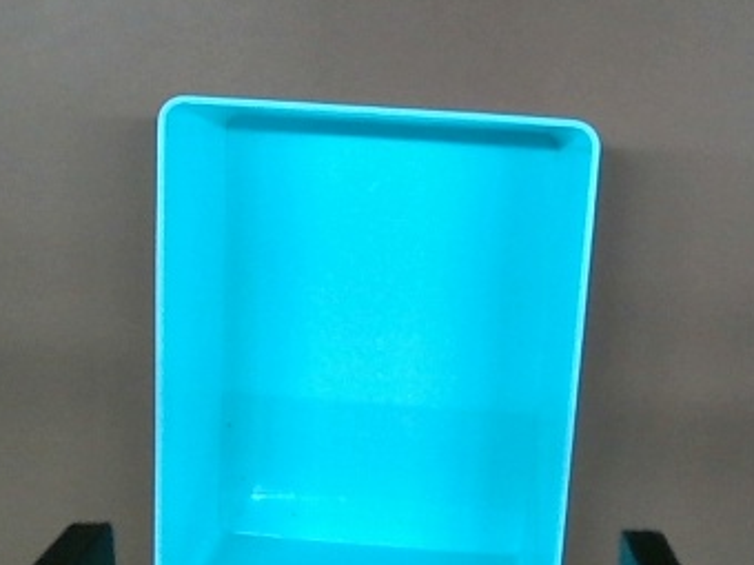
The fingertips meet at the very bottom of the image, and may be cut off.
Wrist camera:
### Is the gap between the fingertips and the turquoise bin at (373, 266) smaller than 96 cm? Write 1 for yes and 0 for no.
1

